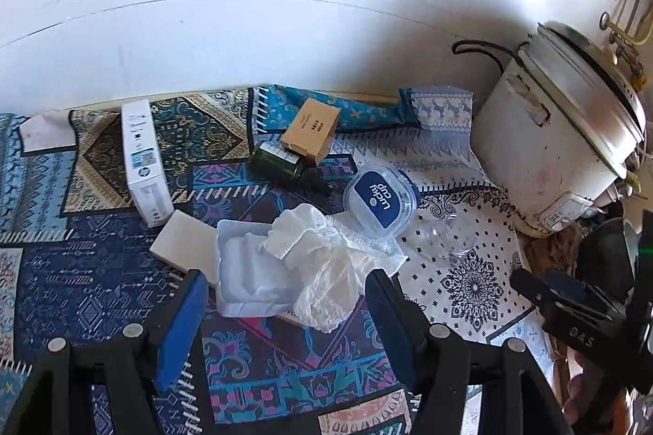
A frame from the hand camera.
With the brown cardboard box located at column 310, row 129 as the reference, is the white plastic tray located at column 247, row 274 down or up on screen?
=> Down
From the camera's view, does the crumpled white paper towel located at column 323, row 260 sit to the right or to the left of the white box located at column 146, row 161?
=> Right
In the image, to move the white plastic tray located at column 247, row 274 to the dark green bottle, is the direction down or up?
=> Up
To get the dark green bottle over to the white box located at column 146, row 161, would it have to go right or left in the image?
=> Left
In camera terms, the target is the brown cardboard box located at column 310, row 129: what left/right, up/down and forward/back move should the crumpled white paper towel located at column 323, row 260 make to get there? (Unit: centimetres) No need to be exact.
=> Left: 0 cm / up: 12 cm / forward: 9 cm
